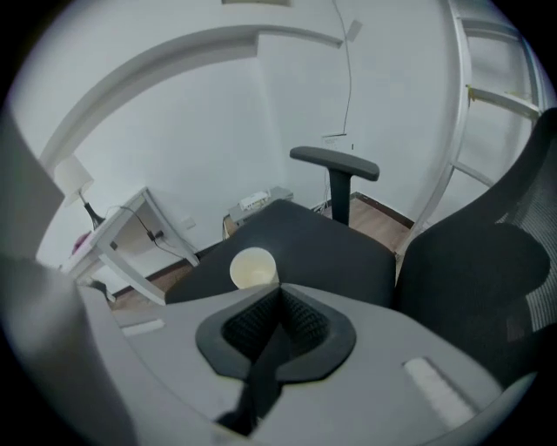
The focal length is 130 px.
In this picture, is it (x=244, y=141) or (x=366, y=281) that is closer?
(x=366, y=281)

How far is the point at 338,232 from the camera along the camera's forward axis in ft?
1.116

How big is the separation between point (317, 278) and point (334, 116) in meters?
1.171

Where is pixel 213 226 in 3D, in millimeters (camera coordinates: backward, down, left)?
(-989, 53, 533)

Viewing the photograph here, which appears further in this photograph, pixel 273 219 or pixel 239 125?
pixel 239 125

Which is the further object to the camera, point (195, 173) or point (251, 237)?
point (195, 173)

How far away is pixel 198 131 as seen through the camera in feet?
2.102

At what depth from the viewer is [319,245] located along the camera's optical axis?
325mm

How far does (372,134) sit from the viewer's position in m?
0.762

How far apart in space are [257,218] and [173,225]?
84.0cm

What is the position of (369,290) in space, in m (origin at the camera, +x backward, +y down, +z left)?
(-0.225, 0.149, -0.187)

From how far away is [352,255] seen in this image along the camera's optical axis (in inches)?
11.29

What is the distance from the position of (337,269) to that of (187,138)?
0.990m

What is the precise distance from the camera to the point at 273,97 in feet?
2.211

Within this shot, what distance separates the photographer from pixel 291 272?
290mm

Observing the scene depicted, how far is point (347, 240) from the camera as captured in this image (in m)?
0.316

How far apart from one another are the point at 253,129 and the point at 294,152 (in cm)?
62.8
